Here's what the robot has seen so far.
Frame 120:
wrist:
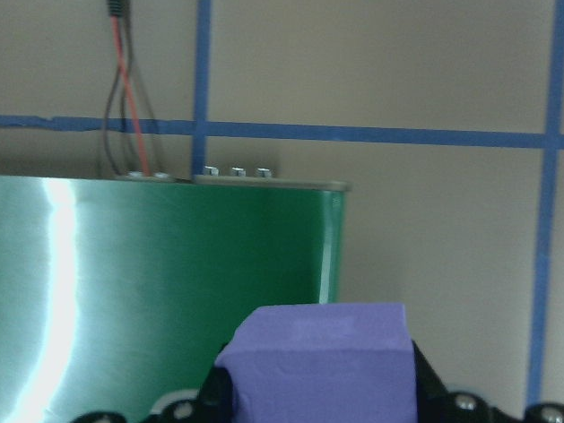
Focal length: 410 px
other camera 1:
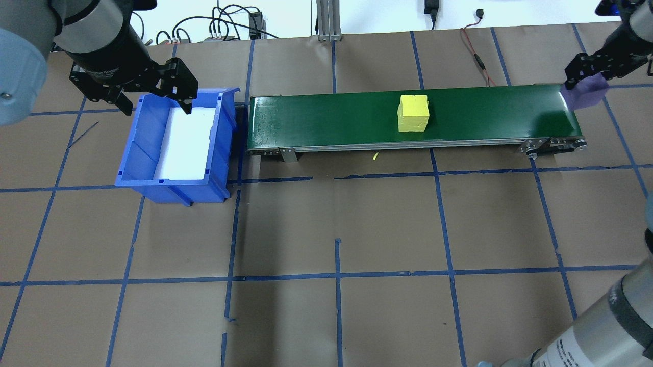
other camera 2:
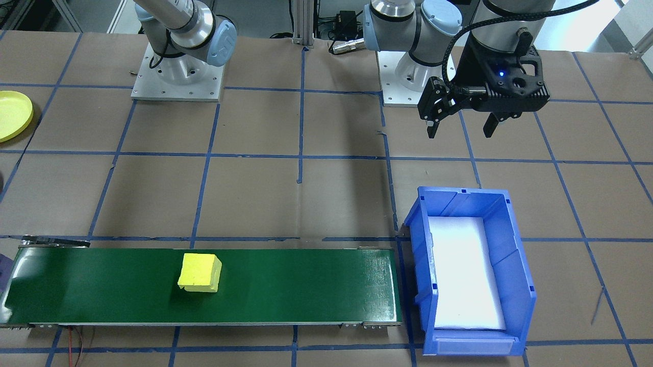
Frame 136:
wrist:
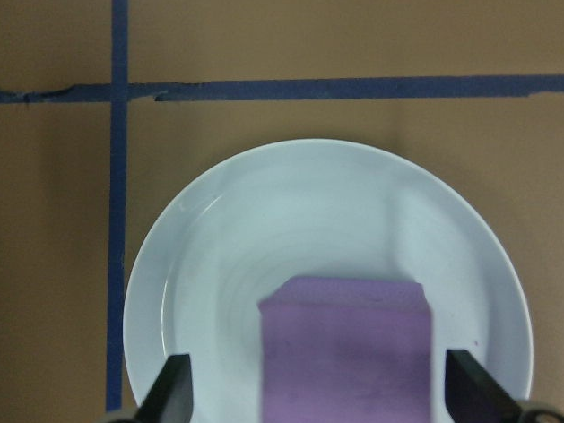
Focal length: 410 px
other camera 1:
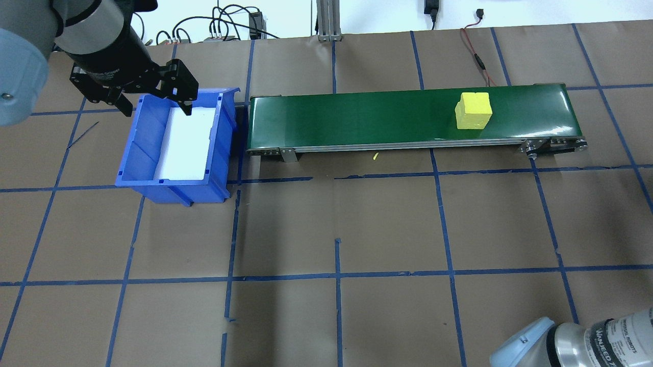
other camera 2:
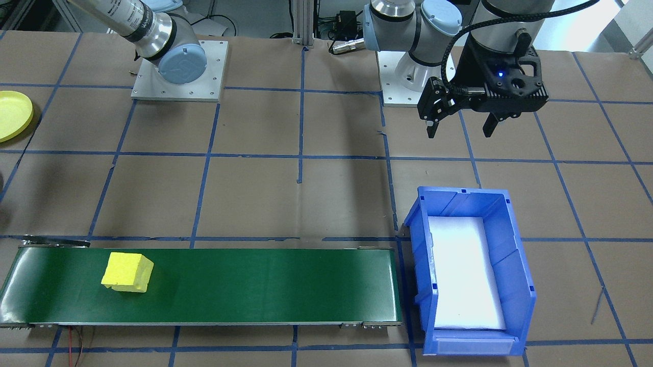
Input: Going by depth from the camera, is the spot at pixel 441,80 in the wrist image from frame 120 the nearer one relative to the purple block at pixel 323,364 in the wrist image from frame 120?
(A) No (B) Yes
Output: A
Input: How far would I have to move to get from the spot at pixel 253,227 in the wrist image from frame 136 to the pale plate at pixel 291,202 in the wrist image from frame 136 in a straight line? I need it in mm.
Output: 23 millimeters
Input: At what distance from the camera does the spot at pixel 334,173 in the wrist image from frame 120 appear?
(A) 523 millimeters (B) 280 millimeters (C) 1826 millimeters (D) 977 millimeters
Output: B
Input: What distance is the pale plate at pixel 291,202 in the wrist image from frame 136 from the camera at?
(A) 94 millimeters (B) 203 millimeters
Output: B
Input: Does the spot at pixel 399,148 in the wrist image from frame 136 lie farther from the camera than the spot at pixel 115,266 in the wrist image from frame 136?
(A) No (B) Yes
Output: A
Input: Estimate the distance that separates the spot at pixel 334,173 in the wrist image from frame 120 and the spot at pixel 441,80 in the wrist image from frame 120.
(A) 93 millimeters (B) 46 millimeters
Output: A
